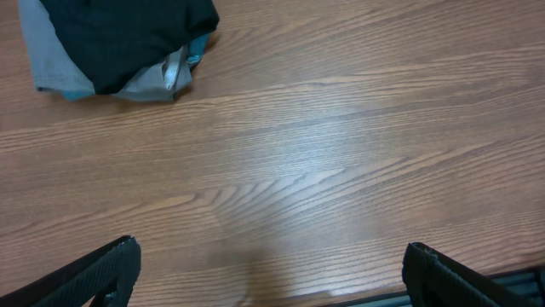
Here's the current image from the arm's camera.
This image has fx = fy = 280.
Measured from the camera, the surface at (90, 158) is 47 cm away.
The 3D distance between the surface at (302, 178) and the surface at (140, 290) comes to 31 cm.
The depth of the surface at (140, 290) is 43 cm.
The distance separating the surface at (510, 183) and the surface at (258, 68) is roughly 47 cm.
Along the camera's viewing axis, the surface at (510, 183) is 46 cm out.
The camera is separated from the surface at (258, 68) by 50 cm.
